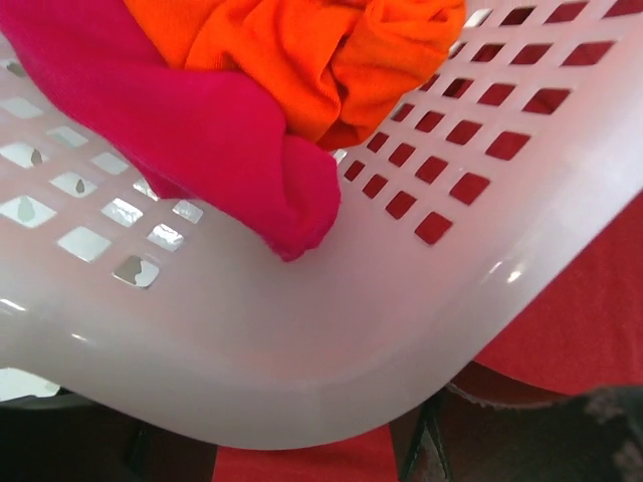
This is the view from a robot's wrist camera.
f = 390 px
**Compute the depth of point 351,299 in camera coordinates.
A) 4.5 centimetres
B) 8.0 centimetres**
B)

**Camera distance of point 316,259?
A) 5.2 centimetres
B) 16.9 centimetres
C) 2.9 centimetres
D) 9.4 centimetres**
D)

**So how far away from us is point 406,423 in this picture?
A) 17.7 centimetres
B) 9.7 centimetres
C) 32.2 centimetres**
B)

